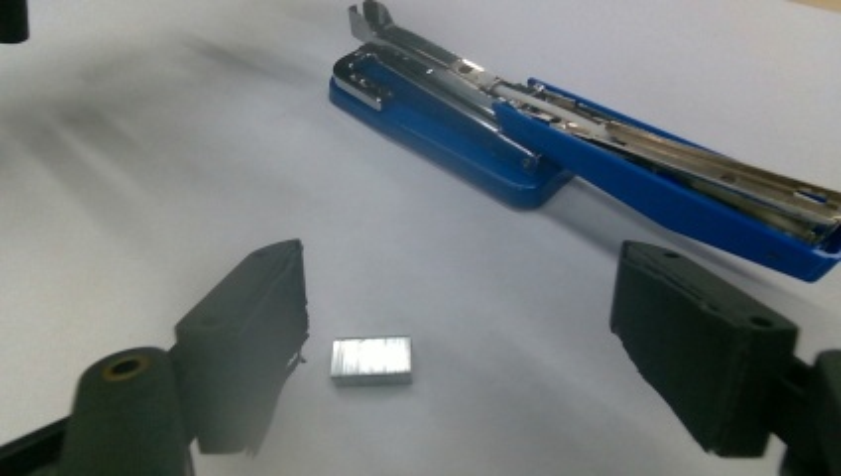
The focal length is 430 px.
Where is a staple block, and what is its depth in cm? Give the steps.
Location: (369, 359)
Opposite edges: (332, 361), (411, 361)
Size in the image = 411 − 332 = 79 px
True size ≈ 2.4 cm
Depth = focal length × true size ÷ size in the image = 430 × 2.4 ÷ 79 = 13.1 cm
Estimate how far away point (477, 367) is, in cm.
13.3
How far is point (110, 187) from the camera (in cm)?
19.7
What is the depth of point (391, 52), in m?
0.20
